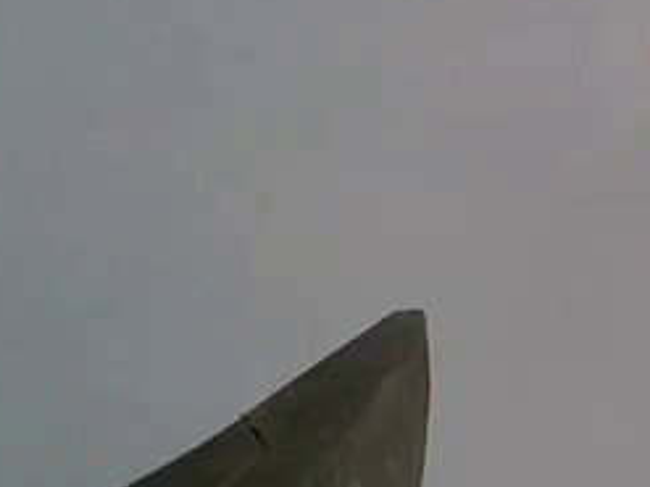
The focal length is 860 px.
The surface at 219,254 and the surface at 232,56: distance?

In the real scene, the surface at 219,254 and the surface at 232,56 are separated by 5.5 centimeters, point to point.

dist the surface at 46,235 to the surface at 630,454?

Going straight from the surface at 46,235 to the surface at 630,454 covers 15.0 centimeters.

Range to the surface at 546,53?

From the lens, the surface at 546,53 is about 25.7 centimeters away.

